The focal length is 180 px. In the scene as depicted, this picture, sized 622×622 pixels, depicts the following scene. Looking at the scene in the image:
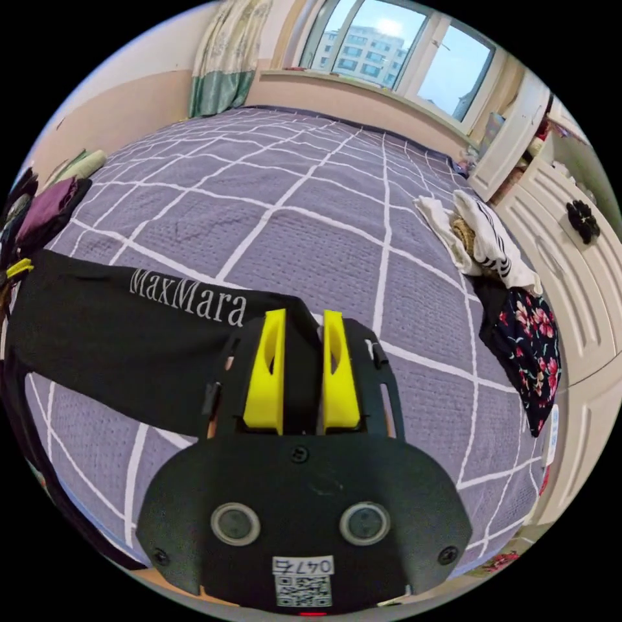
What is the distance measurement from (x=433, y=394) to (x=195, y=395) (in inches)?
9.52

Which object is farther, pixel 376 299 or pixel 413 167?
pixel 413 167

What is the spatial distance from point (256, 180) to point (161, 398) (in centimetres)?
37.6

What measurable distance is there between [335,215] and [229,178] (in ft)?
0.757

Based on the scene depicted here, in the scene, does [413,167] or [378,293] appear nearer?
[378,293]

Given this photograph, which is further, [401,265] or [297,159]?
[297,159]

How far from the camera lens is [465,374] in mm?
190

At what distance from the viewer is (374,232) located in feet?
0.886

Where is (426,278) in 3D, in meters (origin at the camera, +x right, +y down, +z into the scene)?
(0.179, -0.055, 0.248)

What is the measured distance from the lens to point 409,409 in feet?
0.517

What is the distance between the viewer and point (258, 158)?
1.141 ft

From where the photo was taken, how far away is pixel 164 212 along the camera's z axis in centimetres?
20.8

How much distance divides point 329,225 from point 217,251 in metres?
0.163

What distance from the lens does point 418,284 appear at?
239 mm

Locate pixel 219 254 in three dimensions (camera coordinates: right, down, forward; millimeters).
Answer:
(-111, -71, 196)

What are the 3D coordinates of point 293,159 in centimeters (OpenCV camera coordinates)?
(-4.8, -40.8, 37.6)

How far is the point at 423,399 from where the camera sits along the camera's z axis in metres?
0.165

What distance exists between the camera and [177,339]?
0.138 metres

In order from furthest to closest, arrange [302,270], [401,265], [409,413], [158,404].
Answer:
[401,265], [302,270], [409,413], [158,404]

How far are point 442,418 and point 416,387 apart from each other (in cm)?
5.8

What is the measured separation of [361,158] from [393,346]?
667mm

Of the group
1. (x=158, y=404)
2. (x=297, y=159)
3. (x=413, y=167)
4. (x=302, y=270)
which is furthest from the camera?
(x=413, y=167)

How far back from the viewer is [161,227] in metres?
0.195
